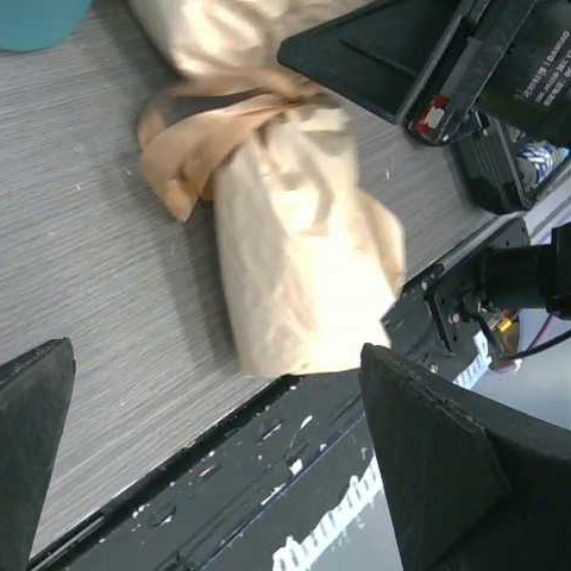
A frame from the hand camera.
Prompt: to reach the tall teal vase seen at 11,24 do the jaws go right? Write 1 for yes and 0 for no.
Response: 0

Prompt: Estimate how far the tan satin ribbon seen at 187,149 sits to the left or right of the gripper tips. (Unit: millimetres)
Response: left 17 mm

Prompt: tcp to the tan satin ribbon seen at 187,149 along the approach axis, how far
(Unit: millimetres)
Response: 164 mm

